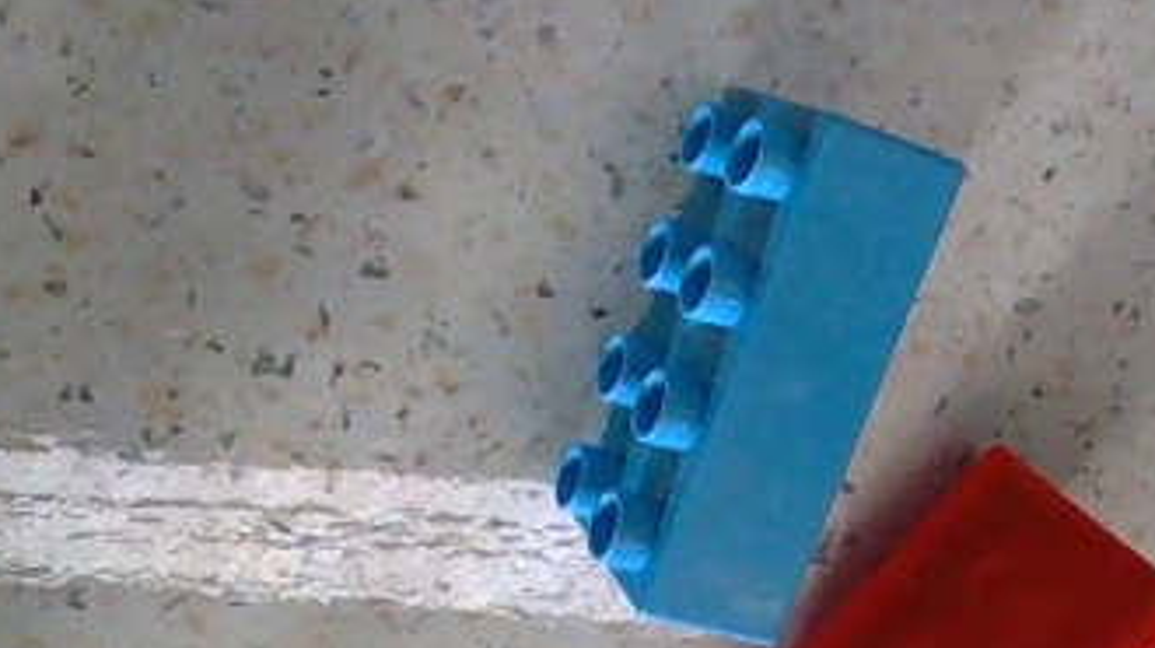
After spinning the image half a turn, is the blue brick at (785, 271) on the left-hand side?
yes
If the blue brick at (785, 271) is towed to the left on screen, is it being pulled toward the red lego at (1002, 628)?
no
